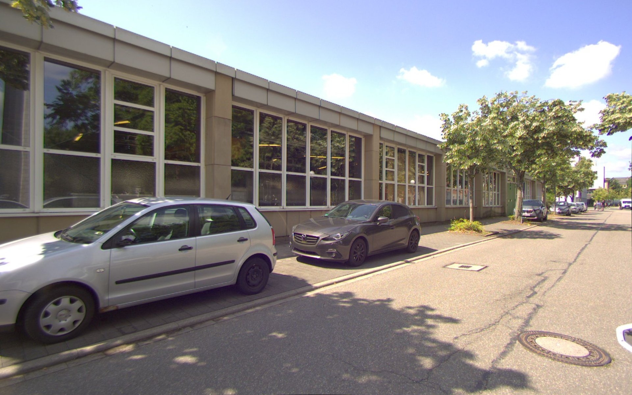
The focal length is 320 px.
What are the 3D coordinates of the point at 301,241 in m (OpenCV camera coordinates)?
(-0.38, 0.91, 7.27)

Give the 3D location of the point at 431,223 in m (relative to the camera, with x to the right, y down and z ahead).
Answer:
(6.41, 1.30, 18.34)

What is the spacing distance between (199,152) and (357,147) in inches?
306

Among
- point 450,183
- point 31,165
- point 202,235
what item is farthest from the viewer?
point 450,183

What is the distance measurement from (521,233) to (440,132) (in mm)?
5763

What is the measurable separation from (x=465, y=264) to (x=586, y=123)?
1738cm

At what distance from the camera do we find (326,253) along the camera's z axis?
7006 mm

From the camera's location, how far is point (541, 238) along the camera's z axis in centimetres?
1249

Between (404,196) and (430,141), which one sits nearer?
(404,196)

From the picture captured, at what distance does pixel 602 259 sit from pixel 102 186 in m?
12.0

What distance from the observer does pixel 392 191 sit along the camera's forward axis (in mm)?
16740

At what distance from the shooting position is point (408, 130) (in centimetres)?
1657

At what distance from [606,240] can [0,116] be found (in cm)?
3000

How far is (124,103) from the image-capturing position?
7535 millimetres

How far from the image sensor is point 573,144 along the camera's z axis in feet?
62.6

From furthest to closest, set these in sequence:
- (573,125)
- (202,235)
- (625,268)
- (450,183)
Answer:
1. (450,183)
2. (573,125)
3. (625,268)
4. (202,235)

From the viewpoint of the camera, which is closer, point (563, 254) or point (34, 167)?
point (34, 167)

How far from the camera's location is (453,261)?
7.92m

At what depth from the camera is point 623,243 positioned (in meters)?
11.3

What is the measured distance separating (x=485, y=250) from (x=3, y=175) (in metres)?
11.6

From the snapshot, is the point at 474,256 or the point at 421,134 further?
the point at 421,134

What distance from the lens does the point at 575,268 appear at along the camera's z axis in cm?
702

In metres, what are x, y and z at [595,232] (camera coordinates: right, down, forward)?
(12.35, 1.41, 14.43)
